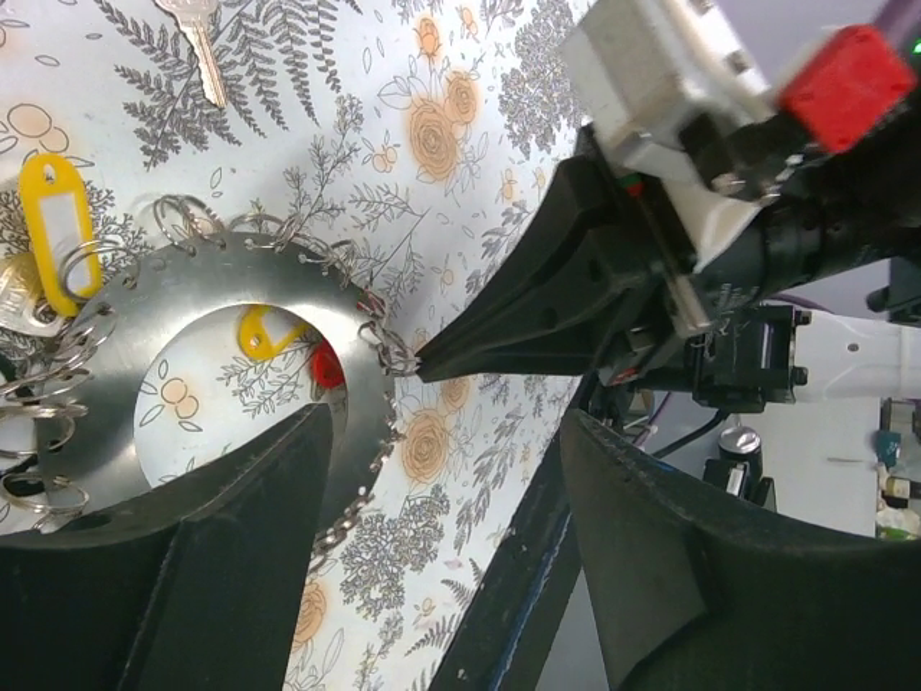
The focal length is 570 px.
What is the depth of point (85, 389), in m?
0.18
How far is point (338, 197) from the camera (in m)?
0.27
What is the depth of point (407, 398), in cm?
30.4
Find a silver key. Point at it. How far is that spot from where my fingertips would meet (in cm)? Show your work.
Where the fingertips would meet: at (444, 419), depth ~ 14.9 cm
Silver key: at (26, 315), depth ~ 17.0 cm
Ahead = object depth - fingertip depth = 17.0 - 14.9 = 2.1 cm
Right of the fingertips ~ -12.7 cm
Down from the fingertips ~ -2.9 cm
Straight-line distance = sqrt(ahead**2 + right**2 + down**2) = sqrt(2.1**2 + (-12.7)**2 + (-2.9)**2) = 13.2 cm
